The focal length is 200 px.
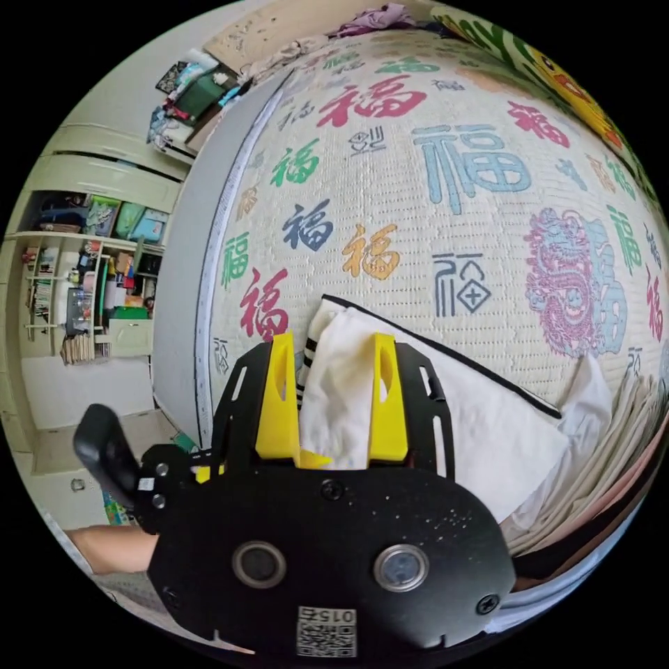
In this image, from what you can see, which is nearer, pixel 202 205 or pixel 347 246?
pixel 347 246

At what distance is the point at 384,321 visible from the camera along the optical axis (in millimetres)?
255

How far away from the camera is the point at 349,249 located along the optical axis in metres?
0.275

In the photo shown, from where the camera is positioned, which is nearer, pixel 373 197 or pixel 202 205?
pixel 373 197

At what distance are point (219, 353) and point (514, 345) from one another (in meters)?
0.574

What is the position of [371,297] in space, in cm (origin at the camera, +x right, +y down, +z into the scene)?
(4.6, -5.9, 26.2)

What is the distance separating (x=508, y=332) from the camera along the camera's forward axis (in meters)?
0.185

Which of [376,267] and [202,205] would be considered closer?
[376,267]

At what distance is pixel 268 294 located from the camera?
35.4 cm

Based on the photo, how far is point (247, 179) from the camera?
410 mm

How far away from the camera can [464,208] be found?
0.199 m

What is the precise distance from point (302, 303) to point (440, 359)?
0.224 meters

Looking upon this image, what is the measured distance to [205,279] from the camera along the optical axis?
1.539 ft

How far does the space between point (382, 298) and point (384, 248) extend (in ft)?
0.236

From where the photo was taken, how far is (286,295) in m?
0.332

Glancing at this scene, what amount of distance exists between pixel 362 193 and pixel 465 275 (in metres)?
0.203

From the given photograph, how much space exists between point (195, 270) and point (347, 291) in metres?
0.528

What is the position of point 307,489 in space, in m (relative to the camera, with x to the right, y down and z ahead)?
(-0.008, 0.041, 0.045)

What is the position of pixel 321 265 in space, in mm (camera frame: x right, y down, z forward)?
(-26, -117, 297)

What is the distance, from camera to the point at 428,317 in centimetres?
23.0

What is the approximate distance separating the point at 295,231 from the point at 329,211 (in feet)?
0.242
